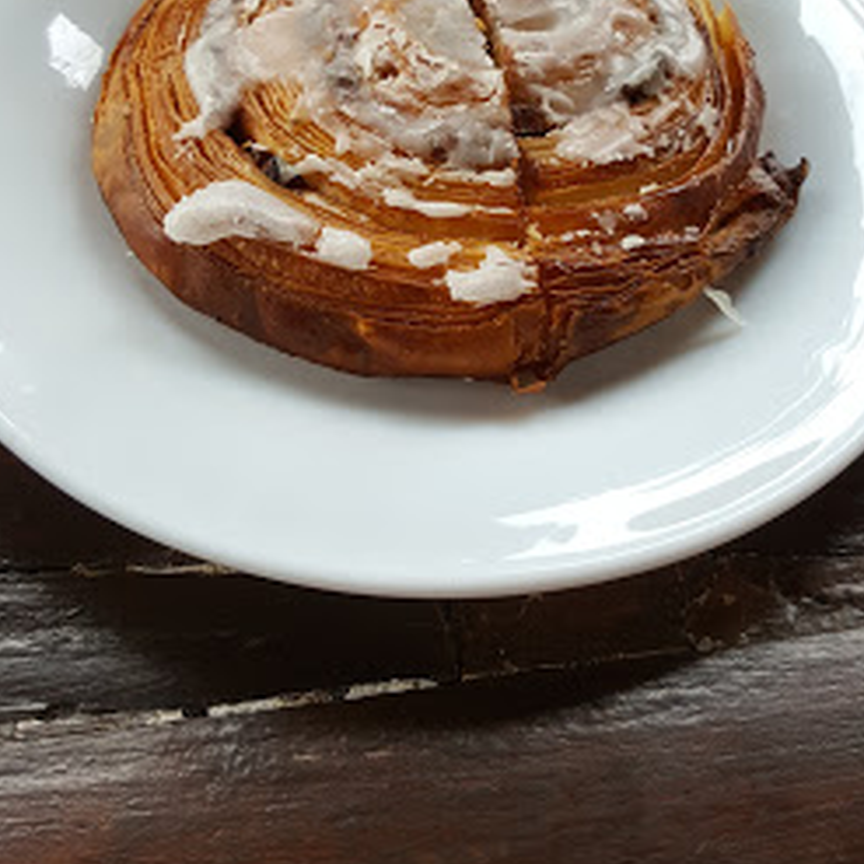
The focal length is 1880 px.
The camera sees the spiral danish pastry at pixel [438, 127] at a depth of 14.3 in.
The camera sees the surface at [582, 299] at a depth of 13.5 in.
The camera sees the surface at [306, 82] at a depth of 14.6 in.
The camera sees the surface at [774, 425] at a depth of 13.0 in.
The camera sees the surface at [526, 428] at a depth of 13.2 in.
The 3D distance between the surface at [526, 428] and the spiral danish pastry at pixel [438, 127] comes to 2.5 in.
